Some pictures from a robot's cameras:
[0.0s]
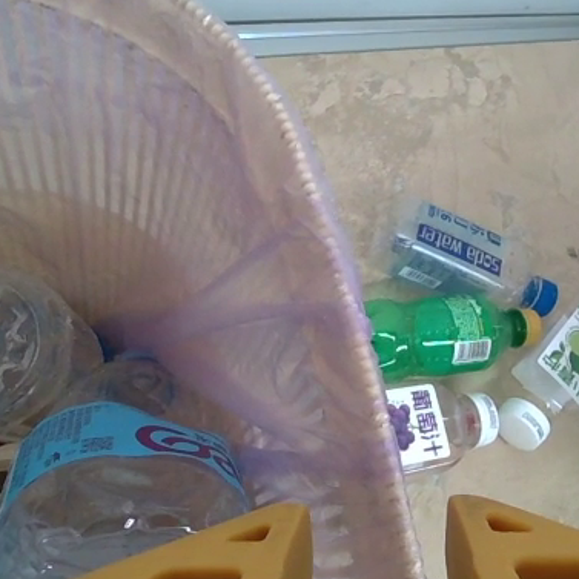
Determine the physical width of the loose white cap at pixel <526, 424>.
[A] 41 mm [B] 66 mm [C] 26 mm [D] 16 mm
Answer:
[A]
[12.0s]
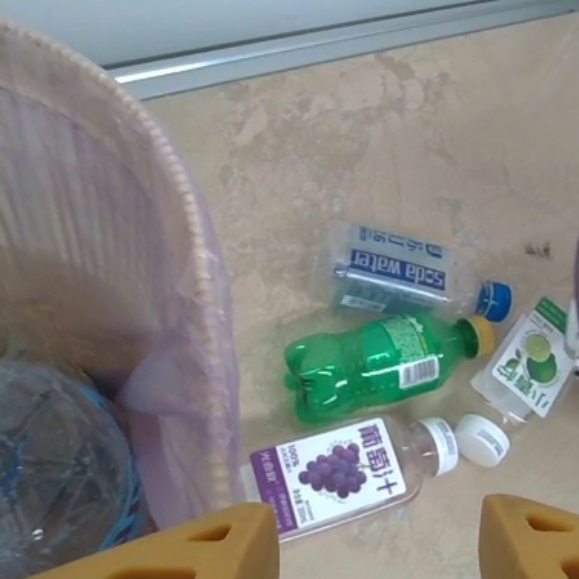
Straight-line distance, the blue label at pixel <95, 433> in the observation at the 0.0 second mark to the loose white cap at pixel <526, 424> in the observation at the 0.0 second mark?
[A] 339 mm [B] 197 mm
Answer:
[A]
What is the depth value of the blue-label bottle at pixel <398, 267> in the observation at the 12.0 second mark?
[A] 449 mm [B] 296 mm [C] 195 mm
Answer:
[A]
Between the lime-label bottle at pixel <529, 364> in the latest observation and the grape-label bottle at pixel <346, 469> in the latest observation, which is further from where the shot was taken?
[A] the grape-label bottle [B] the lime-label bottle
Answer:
[B]
